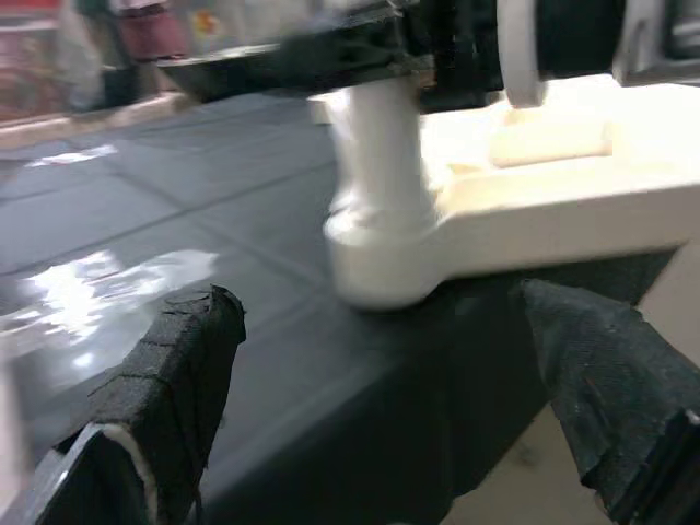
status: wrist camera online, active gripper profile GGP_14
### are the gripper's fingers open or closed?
open

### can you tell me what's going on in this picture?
two dark, cloth-wrapped gripper fingers reach in from the bottom, over a dark surface with lines across it. a pale robot arm or similar machine part with a rounded end and black parts sits above the surface, and a shiny clear plastic-looking patch is on the left. the background at the top left is blurry with some pink and red bits.

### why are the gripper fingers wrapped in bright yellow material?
they aren't, the wrapping on the fingers is dark grey or black.

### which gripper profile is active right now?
the active gripper profile is GGP_14.

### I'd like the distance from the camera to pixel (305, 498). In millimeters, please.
181mm or so.

